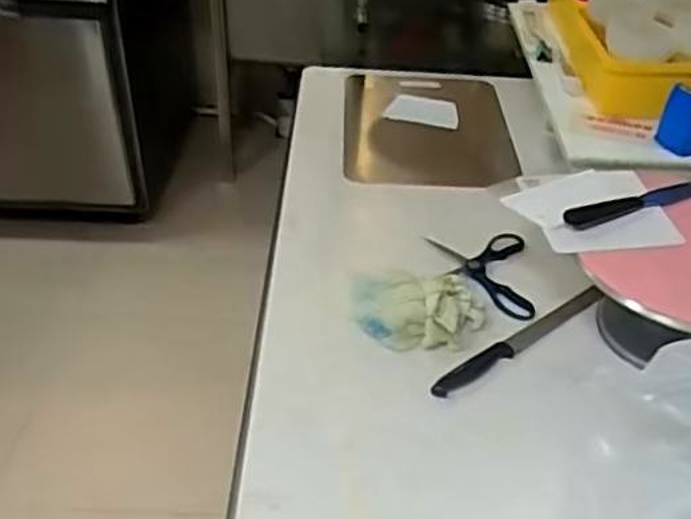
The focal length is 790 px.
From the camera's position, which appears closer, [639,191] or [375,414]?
[375,414]

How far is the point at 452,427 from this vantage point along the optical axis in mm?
859

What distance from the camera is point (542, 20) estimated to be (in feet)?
4.76

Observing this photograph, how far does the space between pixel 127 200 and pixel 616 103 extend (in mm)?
1848

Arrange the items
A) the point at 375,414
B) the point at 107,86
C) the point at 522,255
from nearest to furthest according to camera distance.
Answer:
1. the point at 375,414
2. the point at 522,255
3. the point at 107,86

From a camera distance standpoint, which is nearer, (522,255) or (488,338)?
(488,338)

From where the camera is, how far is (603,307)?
1.00 m

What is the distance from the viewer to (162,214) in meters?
2.83

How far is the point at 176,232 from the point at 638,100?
6.488ft

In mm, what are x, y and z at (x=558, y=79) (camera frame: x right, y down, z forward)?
(358, -303, 1295)

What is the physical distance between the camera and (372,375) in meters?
0.91

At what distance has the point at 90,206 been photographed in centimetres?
261.0

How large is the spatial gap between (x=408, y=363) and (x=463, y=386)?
0.227 feet

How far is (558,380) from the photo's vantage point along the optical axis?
90.8cm

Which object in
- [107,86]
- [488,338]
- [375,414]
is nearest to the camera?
[375,414]

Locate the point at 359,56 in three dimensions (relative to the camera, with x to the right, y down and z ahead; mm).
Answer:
(35, -491, 1896)

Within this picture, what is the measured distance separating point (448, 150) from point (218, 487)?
40.77 inches

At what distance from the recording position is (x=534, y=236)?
1.14 meters

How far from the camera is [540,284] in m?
1.06

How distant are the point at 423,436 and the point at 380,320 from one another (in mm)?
162

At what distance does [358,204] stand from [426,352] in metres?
0.34

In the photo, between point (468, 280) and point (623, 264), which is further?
point (468, 280)

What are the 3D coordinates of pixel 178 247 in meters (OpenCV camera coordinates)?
(-0.585, -0.043, 2.822)
